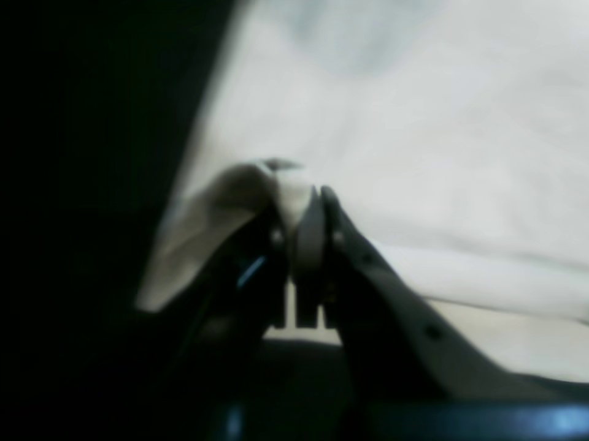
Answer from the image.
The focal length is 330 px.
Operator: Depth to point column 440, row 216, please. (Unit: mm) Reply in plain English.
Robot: The estimated depth of point column 440, row 216 from the camera is 179 millimetres.
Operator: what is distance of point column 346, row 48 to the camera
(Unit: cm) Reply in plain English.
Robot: The estimated depth of point column 346, row 48 from the camera is 16.9 centimetres.
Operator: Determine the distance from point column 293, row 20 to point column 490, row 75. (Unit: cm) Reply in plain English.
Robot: The vector from point column 293, row 20 to point column 490, row 75 has a length of 11.6 centimetres.
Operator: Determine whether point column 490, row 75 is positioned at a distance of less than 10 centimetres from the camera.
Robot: no
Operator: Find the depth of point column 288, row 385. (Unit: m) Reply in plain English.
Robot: Point column 288, row 385 appears at a camera distance of 0.152 metres.
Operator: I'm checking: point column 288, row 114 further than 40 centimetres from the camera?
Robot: no
